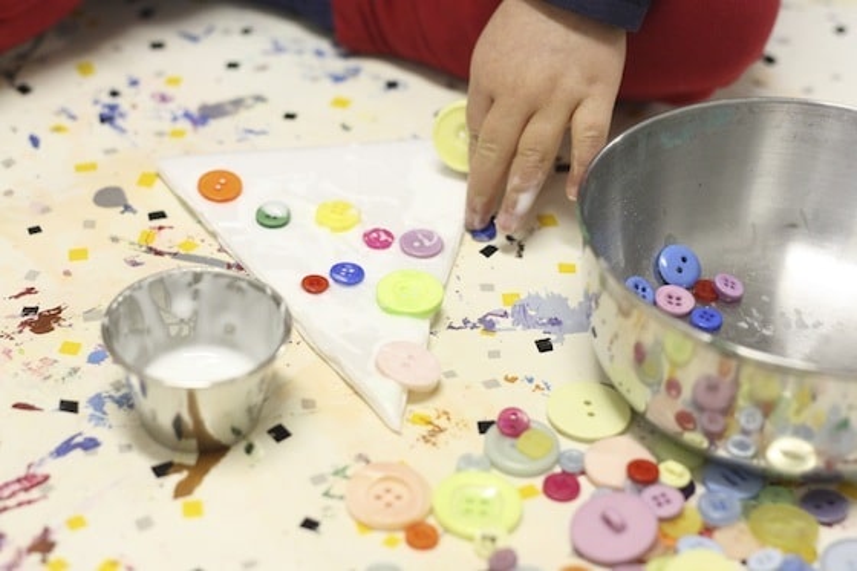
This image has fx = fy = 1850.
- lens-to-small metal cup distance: 0.611 m
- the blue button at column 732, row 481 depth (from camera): 0.588 m
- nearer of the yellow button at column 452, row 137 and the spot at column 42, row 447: The spot at column 42, row 447
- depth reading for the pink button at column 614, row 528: 0.569 m
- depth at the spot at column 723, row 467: 0.593 m
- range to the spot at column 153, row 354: 0.606 m
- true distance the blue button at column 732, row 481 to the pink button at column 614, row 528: 0.046 m
